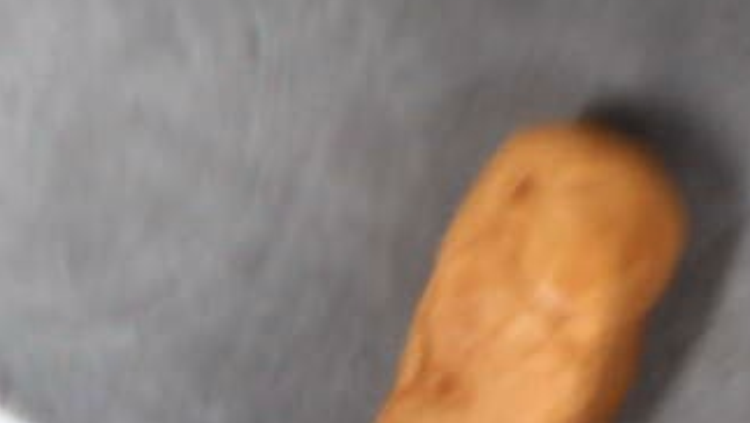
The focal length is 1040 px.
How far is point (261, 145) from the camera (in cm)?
29.5
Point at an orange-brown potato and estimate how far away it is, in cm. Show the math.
Pixel: (563, 242)
Edges: (431, 283), (637, 362)
Span in pixels = √((637 − 431)² + (362 − 283)²) = 221 px
Physical span ≈ 4.9 cm
Distance from the camera = focal length × physical span ÷ span in pixels = 1040 × 4.9 ÷ 221 = 23.1 cm
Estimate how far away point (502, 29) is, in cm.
26.6
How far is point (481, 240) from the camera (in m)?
0.219
